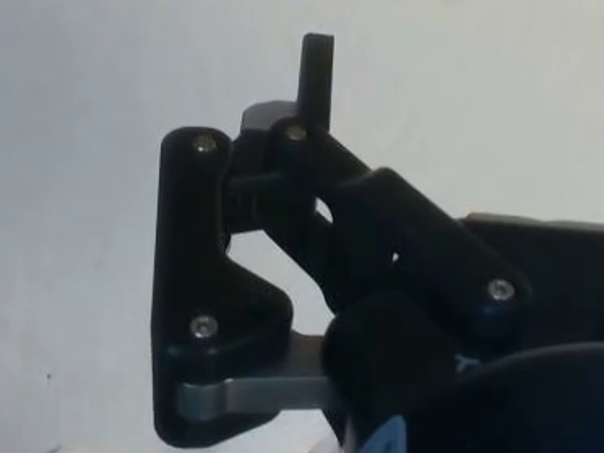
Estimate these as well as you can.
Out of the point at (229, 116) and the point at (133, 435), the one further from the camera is the point at (133, 435).
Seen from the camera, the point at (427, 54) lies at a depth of 53.1 cm.
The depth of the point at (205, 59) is 53.7 cm.
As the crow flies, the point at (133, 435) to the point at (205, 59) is 33.0 cm.
